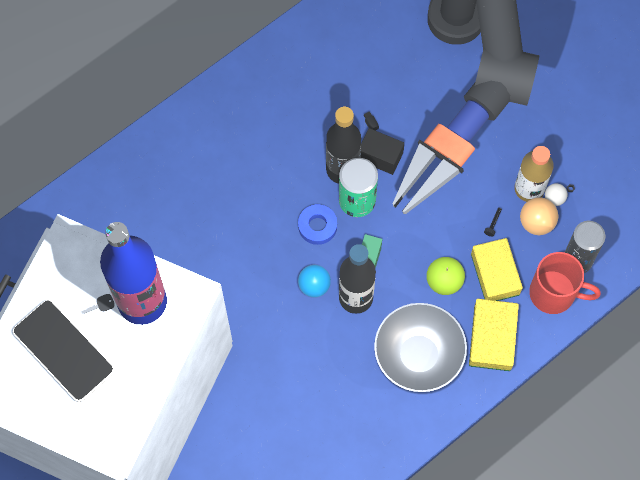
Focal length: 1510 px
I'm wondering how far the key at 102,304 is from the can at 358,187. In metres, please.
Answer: 0.52 m
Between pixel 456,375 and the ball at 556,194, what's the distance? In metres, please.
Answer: 0.38 m
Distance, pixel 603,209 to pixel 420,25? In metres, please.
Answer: 0.49 m
